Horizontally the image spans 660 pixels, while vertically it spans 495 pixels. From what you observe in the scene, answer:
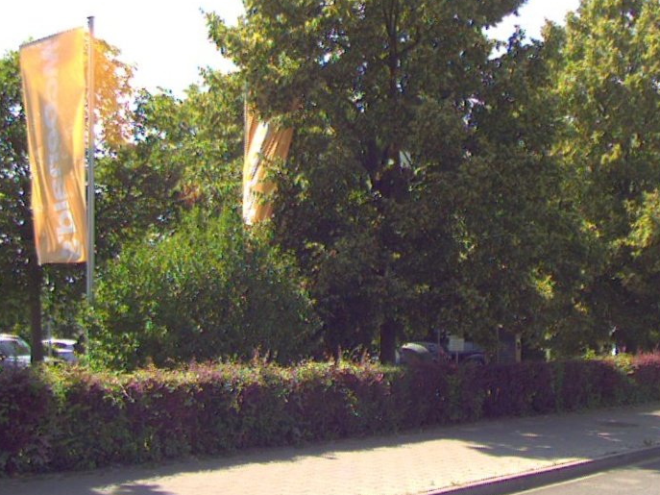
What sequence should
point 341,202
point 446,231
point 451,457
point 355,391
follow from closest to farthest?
point 451,457 → point 355,391 → point 446,231 → point 341,202

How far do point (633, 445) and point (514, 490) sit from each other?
12.9 ft

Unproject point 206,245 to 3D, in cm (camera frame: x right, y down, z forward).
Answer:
(-186, -2, 1403)

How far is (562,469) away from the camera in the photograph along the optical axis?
11124mm

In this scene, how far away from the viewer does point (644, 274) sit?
87.9ft

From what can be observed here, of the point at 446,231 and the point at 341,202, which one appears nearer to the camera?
the point at 446,231

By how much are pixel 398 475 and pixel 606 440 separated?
15.3 feet

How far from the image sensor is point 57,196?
48.9 feet

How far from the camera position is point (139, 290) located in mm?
13366

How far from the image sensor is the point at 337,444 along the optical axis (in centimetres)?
1168

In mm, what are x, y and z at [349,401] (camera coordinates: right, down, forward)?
(260, 2043, 13003)

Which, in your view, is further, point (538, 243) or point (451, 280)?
point (538, 243)

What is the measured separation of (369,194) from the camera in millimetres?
18684

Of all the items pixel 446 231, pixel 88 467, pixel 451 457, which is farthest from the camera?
pixel 446 231

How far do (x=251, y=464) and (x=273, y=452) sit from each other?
104 centimetres

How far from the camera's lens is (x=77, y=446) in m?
9.44

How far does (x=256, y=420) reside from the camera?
11674 millimetres

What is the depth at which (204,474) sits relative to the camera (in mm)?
9332

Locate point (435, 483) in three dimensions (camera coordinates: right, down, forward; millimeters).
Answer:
(1017, 2192, 9081)

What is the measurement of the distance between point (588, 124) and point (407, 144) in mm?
11805

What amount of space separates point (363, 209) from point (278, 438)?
273 inches

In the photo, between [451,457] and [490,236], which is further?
[490,236]

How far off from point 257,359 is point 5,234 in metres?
8.09
